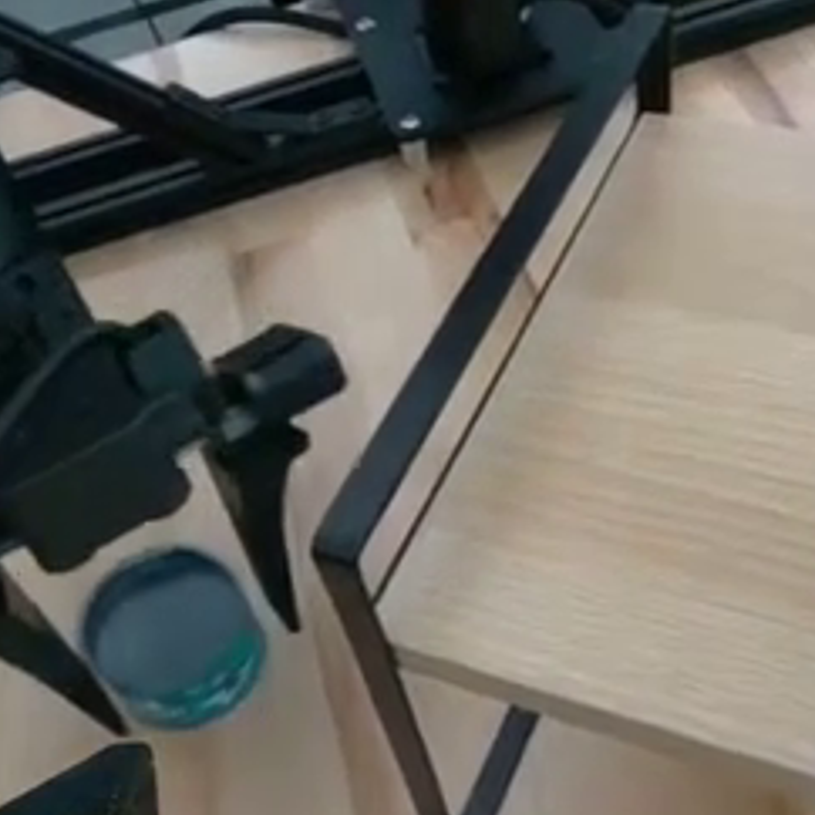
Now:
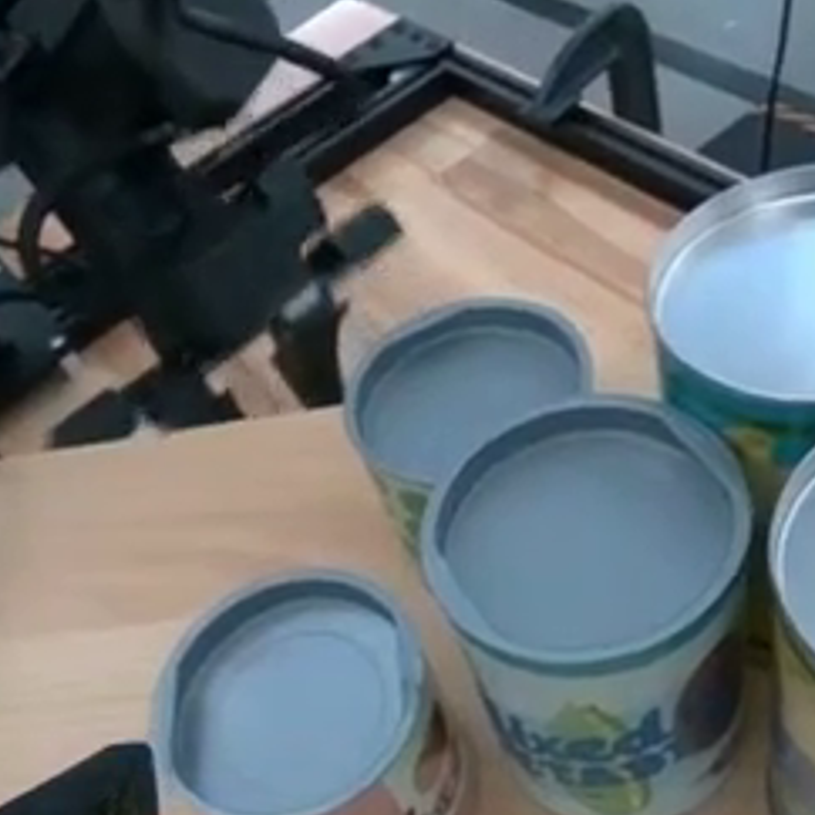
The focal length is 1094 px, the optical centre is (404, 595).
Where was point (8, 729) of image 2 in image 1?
[659, 408]
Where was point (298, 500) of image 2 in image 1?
out of view
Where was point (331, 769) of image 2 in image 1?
out of view
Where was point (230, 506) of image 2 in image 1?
out of view
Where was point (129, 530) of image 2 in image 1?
out of view
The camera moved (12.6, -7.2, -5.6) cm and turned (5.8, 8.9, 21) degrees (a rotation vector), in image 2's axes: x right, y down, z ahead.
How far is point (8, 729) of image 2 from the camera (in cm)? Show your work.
Same point in image 1: (659, 408)
Lens distortion: small
Corrected for the turn = (659, 408) rotated by (-5.8, -8.9, -21) degrees = (425, 475)
Disparity in x = 425 - 8 = 417 px
Pixels from centre = 425 - 404 = 21 px
Depth = (focal length * move right - pixels from centre * move ahead) / disparity = (1094 * 12.6 - 21 * (-5.6)) / 417 = (13784.4 - (-117.6)) / 417 = 13902 / 417 = 33.3 cm
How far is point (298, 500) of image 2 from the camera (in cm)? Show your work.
Same point in image 1: out of view, so can't triangulate
Depth by eye ~ 35.4 cm
